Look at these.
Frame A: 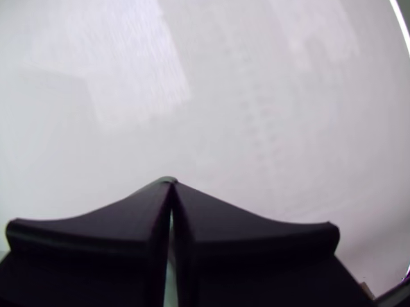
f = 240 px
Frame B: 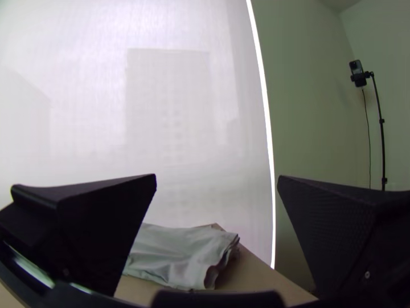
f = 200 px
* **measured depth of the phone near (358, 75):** 74.2 centimetres
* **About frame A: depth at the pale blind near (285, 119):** 43.4 centimetres
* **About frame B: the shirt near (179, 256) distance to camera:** 36.5 centimetres
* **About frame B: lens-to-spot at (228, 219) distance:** 67.6 centimetres
